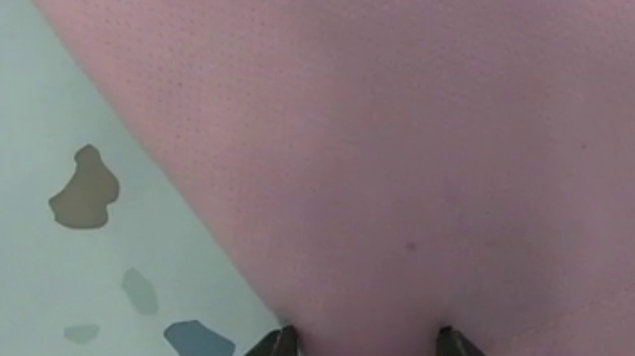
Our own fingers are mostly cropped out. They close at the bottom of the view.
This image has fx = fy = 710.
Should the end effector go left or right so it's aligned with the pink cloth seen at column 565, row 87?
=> right
